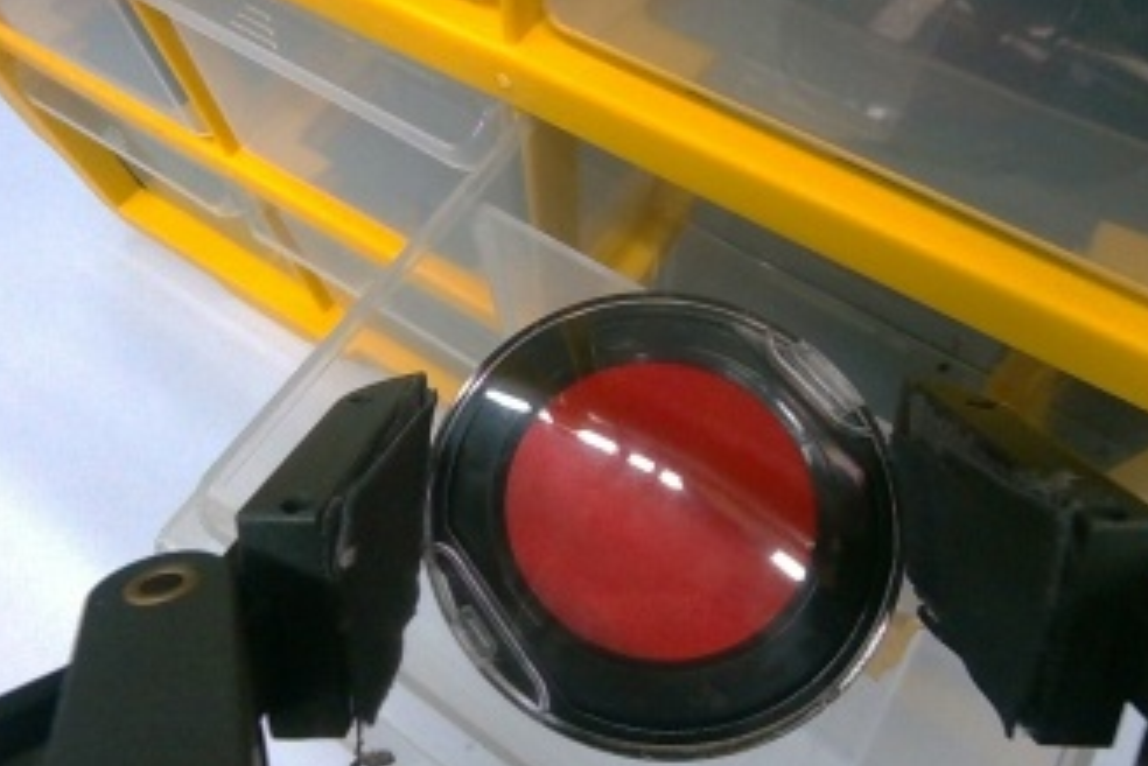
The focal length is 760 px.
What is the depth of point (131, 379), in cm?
34.0
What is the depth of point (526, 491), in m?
0.08
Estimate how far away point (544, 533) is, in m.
0.08
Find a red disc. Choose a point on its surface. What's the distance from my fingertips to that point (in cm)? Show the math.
Where the fingertips would meet: pixel (643, 431), depth: about 11.2 cm
Red disc: pixel (659, 477), depth: about 8.4 cm
Forward = object depth - fingertip depth = 8.4 - 11.2 = -2.8 cm
Right of the fingertips: about 0.0 cm
Down from the fingertips: about 0.3 cm
Straight-line distance = sqrt(forward^2 + right^2 + down^2) = sqrt((-2.8)^2 + 0.0^2 + 0.3^2) = 2.8 cm
